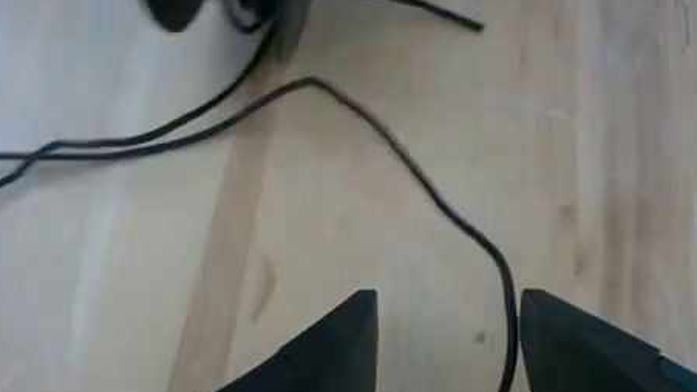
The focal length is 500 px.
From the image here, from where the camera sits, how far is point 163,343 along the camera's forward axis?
0.139m

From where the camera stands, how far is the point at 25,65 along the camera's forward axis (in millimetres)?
182

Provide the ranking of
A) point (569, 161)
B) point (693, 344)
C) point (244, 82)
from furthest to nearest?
point (244, 82) > point (569, 161) > point (693, 344)

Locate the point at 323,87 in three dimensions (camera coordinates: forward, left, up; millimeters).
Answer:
(159, 7, 34)

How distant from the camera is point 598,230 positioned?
129 millimetres

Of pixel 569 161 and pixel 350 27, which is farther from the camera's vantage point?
pixel 350 27

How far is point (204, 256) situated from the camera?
0.146 meters

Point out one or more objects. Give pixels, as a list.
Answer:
- cord (416,178)

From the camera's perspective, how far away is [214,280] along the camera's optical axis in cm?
14.3

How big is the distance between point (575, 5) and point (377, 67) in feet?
0.214

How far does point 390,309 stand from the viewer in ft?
0.430

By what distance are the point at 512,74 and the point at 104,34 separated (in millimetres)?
138

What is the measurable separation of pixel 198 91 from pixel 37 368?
93 millimetres

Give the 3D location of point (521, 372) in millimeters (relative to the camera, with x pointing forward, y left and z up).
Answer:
(120, -44, -44)

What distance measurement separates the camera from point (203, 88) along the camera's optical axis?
16.6 centimetres

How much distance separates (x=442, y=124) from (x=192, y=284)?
8.6 centimetres

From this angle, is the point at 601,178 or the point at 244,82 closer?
the point at 601,178

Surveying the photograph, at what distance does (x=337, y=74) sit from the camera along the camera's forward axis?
0.160 metres
